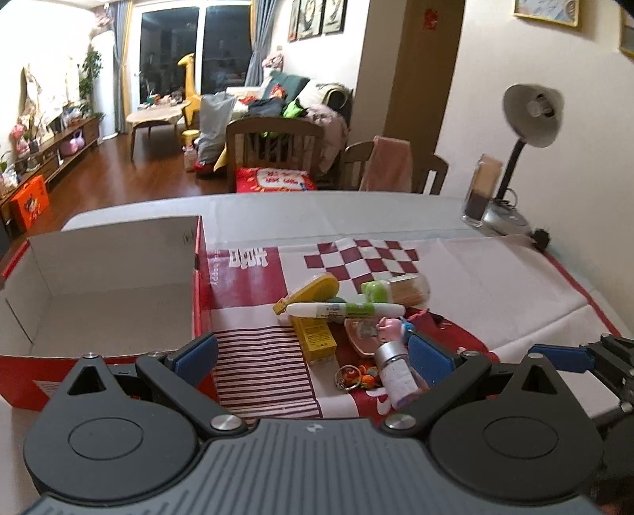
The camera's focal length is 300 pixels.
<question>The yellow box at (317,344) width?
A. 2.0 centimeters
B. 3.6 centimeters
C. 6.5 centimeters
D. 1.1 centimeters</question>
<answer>B. 3.6 centimeters</answer>
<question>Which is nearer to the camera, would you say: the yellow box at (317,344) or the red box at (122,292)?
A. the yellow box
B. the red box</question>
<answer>A. the yellow box</answer>
